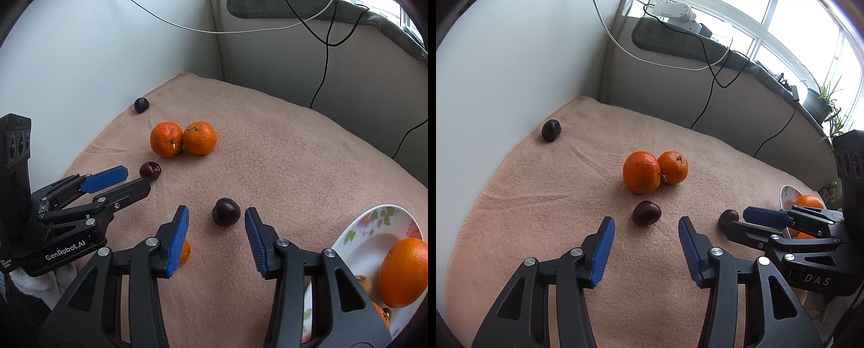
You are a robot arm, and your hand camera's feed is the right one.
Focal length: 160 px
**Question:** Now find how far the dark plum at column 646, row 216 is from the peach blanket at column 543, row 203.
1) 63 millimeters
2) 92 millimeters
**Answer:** 2

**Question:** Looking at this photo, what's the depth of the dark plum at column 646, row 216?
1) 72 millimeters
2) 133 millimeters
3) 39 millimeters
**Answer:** 2

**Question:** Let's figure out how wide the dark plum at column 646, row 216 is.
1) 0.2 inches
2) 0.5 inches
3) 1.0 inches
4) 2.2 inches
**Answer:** 3

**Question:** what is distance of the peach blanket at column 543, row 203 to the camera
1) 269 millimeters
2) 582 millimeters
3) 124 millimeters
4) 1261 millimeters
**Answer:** 3

